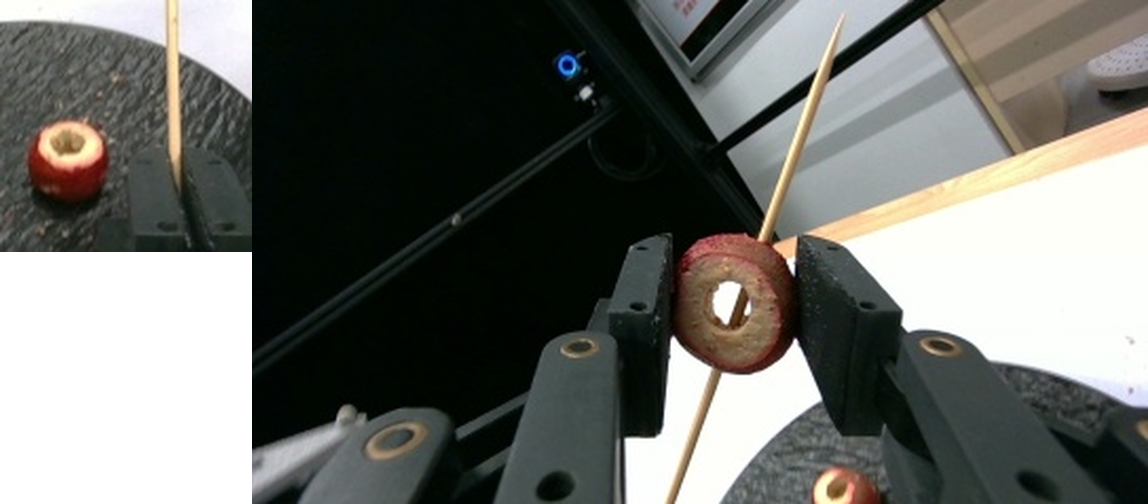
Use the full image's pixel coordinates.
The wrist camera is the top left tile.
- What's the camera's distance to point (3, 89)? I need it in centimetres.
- 23.7 cm.
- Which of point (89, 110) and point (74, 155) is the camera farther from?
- Point (89, 110).
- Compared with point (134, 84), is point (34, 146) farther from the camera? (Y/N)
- N.
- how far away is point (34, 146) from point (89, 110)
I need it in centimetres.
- 4.7 cm.
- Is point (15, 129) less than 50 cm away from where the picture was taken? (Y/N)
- Y.
